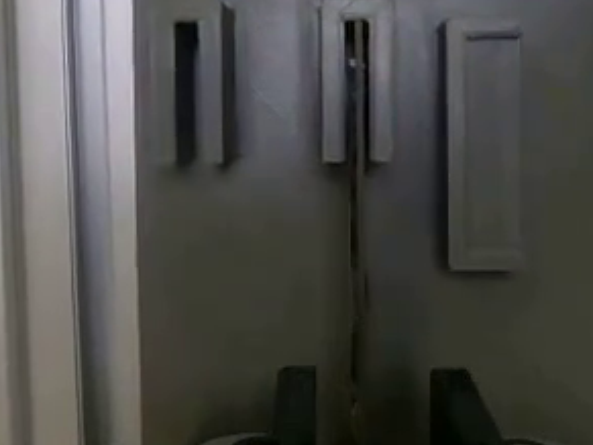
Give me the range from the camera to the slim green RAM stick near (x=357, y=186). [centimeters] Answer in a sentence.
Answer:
The distance from the camera to the slim green RAM stick near (x=357, y=186) is 18.9 centimeters.
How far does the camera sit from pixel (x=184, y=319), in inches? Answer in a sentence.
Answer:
Along the camera's viewing axis, pixel (x=184, y=319) is 7.8 inches out.
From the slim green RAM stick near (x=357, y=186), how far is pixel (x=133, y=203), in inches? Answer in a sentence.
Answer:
A string stretched from the slim green RAM stick near (x=357, y=186) to pixel (x=133, y=203) would measure 2.2 inches.
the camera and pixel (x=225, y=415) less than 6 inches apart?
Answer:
no
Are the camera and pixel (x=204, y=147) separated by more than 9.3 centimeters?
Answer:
yes
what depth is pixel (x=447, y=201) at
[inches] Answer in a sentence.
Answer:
Pixel (x=447, y=201) lies at roughly 7.3 inches from the camera.
